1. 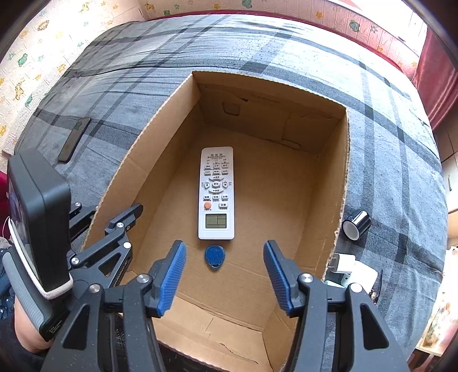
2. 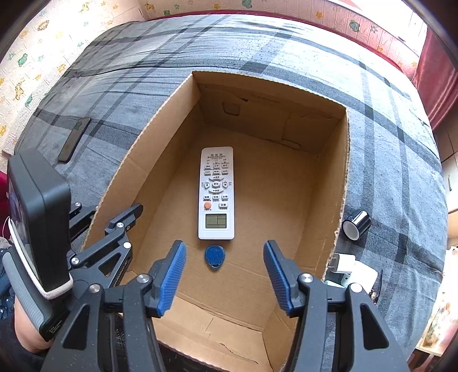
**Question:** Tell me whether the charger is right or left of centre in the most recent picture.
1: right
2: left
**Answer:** 1

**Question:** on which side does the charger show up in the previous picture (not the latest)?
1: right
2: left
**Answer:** 1

